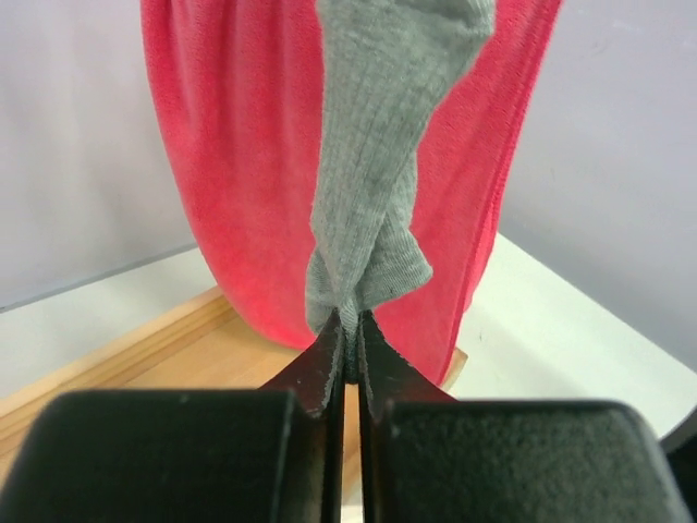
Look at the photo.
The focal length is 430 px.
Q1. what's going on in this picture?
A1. a black two-fingered gripper is pinching a grey piece of fabric in front of a pinkish-red cloth, with a light wooden surface below and pale walls behind.

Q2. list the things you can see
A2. grey fabric, pinkish-red cloth, wooden tray or board, black gripper fingers

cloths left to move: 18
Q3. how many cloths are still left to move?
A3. there are 18 cloths left to move.

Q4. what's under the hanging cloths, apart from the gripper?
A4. a light wooden tray or board

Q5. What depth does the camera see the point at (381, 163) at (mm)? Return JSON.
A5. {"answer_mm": 112}

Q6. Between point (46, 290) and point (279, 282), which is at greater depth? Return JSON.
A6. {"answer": "point (46, 290)"}

